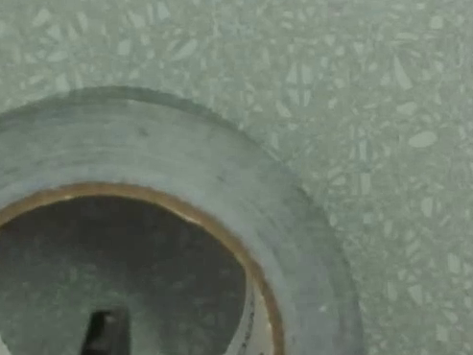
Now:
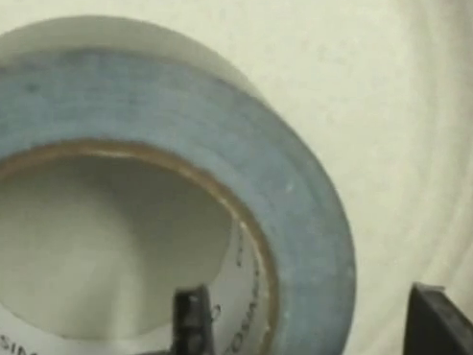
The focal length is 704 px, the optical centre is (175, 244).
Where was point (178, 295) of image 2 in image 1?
on the gripper
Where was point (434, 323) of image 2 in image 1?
on the gripper
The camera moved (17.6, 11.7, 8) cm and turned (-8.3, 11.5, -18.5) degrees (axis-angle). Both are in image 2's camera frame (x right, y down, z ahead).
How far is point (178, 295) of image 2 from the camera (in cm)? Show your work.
Same point in image 1: it moves with the camera, so can't triangulate
Estimated depth ~ 16.2 cm
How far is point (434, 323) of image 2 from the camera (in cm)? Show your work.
Same point in image 1: it moves with the camera, so can't triangulate
Estimated depth ~ 15.1 cm
